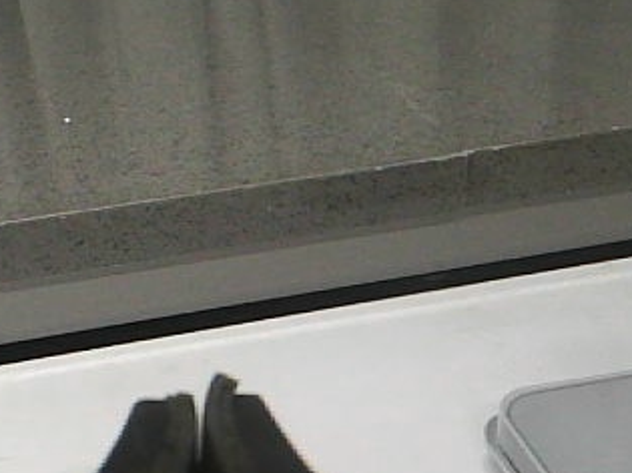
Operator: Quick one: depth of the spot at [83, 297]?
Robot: ~577 mm
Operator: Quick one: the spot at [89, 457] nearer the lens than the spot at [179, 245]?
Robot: yes
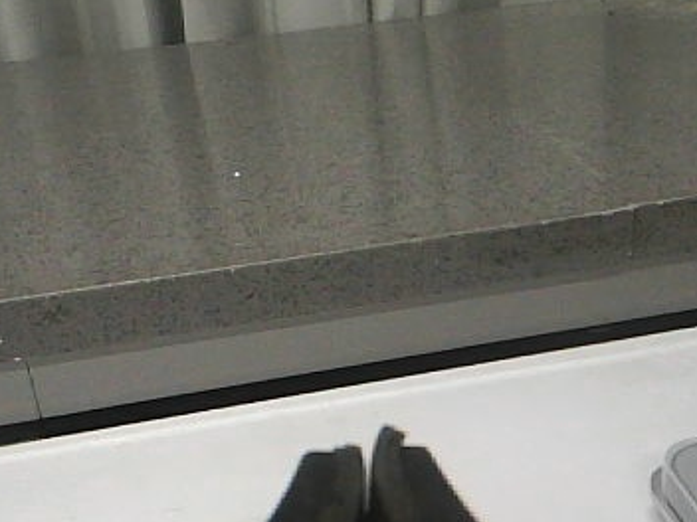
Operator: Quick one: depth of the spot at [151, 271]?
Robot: ~565 mm
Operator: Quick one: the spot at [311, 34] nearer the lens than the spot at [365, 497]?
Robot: no
